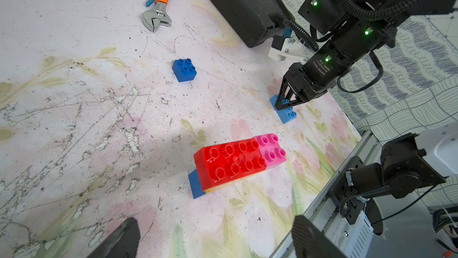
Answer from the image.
The estimated width of the blue square lego brick at x=184, y=69 is 3.6 cm.
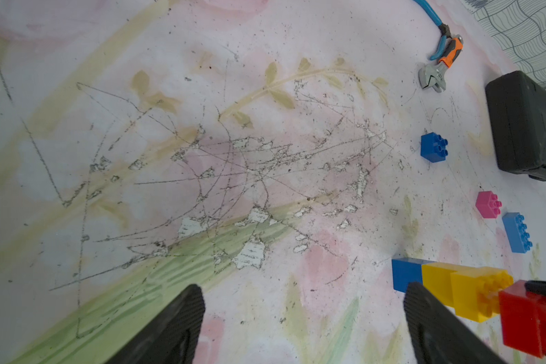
The estimated width of the pink brick at x=487, y=203 is 4.4 cm.
